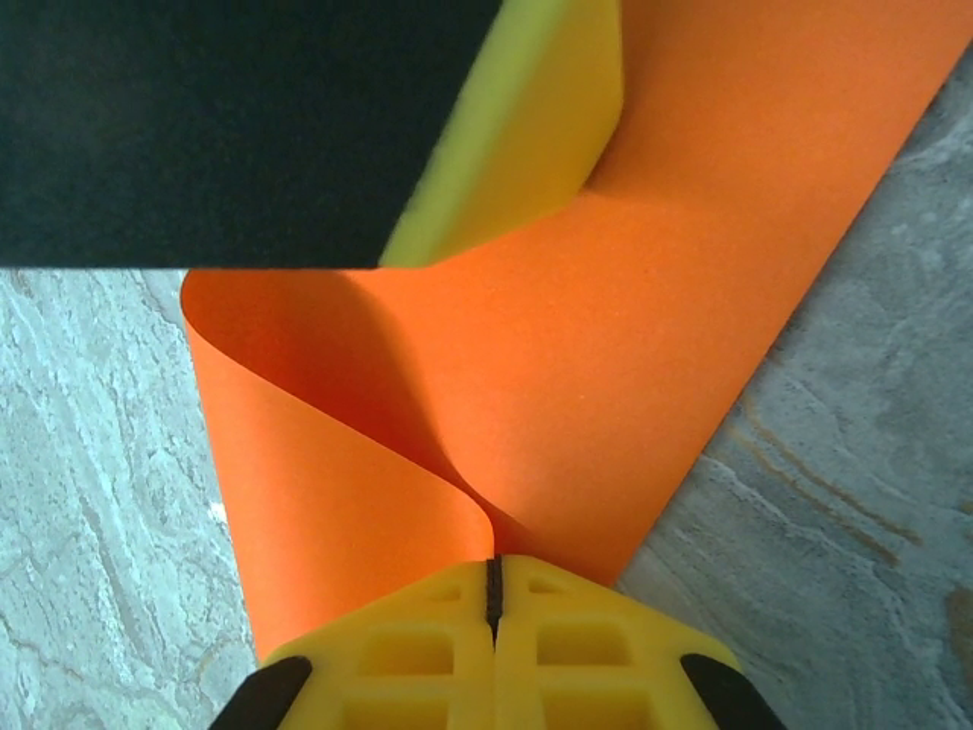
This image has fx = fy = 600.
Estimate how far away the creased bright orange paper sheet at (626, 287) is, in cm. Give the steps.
Physical size ≈ 12.9 cm
Edge pixels: (231, 532), (933, 97)
Size in pixels = √((933 - 231)² + (532 - 97)²) = 826 px
Distance = focal length × physical size / size in pixels = 600 × 12.9 / 826 = 9.4 cm
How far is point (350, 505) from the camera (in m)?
0.104
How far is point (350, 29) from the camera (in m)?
0.044
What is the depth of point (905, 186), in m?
0.070
